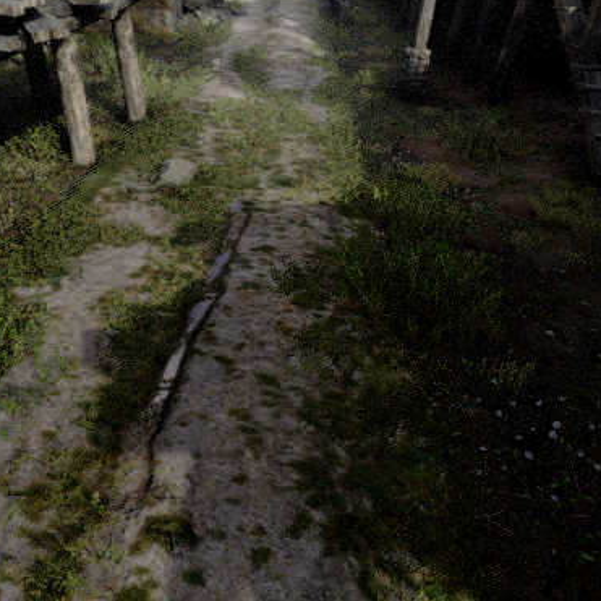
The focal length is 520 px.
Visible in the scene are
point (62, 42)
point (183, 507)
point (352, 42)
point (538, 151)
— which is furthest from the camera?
point (352, 42)

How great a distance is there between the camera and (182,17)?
67.1 ft

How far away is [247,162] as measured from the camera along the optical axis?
8.79m

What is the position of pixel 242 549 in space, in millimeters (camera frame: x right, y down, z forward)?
(-386, 1509, 3380)

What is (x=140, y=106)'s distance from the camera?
10.6m

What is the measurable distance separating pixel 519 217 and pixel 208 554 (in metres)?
6.81

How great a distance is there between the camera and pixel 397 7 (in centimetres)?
2513

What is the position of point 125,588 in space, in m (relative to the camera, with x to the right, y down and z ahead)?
(-1.02, 1.63, 3.09)

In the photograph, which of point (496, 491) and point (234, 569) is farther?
point (496, 491)

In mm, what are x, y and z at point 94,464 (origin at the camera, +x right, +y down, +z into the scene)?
(-1492, 1151, 3731)

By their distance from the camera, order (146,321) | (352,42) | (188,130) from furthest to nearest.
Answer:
(352,42), (188,130), (146,321)

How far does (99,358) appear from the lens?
4488 millimetres

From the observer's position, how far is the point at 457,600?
3.44 m

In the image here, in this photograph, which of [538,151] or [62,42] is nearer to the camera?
[62,42]

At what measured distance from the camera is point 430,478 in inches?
162

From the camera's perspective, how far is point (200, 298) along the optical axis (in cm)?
549

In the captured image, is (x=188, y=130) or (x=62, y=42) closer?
(x=62, y=42)

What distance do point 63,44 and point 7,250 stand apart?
386 centimetres

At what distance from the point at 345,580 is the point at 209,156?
7.42 m

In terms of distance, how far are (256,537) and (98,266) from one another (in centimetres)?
360

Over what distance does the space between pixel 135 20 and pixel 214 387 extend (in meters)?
18.2

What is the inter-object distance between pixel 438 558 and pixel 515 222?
5918 mm

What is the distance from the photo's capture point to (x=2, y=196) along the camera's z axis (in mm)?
7264
